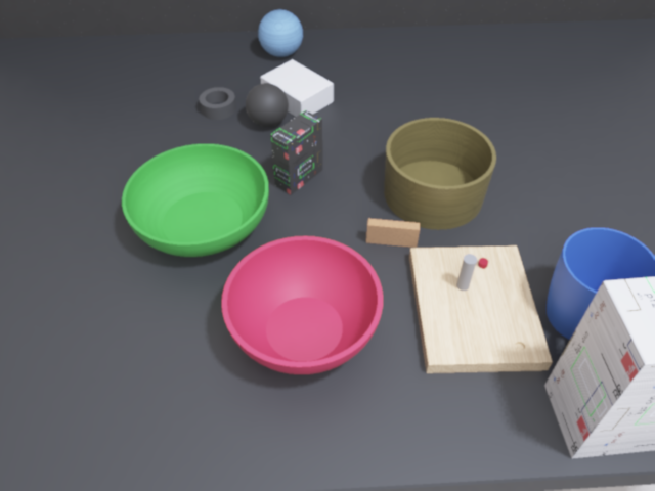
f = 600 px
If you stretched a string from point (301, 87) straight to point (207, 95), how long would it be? 131 mm
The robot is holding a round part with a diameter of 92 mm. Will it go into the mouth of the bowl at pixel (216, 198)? yes
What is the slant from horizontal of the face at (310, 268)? 55 degrees
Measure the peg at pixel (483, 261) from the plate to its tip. 7 mm
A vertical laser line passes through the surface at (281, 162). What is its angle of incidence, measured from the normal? 90 degrees
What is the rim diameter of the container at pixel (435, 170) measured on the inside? 114 mm
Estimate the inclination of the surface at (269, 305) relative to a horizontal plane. 42 degrees
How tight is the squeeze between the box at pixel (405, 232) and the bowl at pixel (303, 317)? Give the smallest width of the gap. 62 mm
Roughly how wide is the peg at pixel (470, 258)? 13 mm
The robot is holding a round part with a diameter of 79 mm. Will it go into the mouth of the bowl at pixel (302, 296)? yes
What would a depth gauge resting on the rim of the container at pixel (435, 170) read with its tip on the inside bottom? 62 mm
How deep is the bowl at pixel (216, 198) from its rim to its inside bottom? 46 mm
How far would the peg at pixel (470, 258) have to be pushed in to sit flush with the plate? 44 mm
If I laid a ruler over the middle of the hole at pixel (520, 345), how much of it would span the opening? 9 mm
